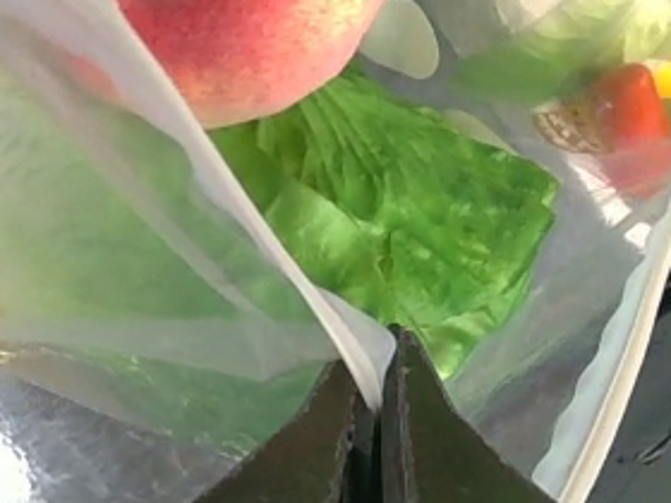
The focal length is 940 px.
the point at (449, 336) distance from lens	19.5 centimetres
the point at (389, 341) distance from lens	13.9 centimetres
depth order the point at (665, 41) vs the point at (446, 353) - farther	the point at (665, 41)
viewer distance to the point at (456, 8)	28.3 centimetres
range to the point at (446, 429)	10.4 centimetres
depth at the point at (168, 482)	38.9 centimetres
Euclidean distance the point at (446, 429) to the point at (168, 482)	30.4 centimetres
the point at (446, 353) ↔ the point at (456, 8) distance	13.1 centimetres
